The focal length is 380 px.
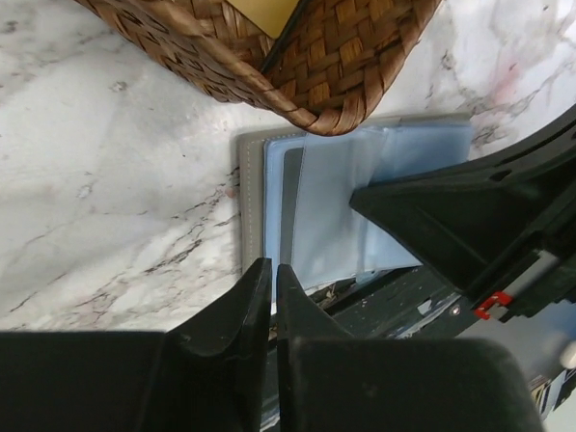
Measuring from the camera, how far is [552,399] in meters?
0.645

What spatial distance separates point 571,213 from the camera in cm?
15.4

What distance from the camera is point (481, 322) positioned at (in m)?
0.407

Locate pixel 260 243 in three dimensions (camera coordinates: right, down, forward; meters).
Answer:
(-0.015, 0.015, 0.202)

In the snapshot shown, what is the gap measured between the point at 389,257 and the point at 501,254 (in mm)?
86

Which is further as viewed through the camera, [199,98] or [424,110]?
[424,110]

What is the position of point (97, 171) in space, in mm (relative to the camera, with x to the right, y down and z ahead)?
(-77, -18, 153)

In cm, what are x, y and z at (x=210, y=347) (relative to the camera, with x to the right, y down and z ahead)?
(-1.4, 2.4, 6.7)

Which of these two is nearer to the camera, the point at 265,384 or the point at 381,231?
the point at 265,384

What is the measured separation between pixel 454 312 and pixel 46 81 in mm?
359

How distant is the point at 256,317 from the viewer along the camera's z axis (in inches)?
3.62

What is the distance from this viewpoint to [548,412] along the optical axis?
667 mm

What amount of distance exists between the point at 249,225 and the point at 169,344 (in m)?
0.158

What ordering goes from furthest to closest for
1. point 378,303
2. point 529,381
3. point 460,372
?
point 529,381 > point 378,303 > point 460,372

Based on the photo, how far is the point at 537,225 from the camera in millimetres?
163

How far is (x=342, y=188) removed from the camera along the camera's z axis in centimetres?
21.8

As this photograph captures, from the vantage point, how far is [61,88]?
0.136m

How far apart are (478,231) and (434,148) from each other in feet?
0.234

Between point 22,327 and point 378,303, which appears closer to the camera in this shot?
point 22,327

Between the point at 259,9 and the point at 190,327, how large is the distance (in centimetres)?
13.2

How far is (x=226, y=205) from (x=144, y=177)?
0.042m

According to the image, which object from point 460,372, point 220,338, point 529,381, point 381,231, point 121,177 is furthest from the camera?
point 529,381

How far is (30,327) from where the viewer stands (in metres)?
0.163
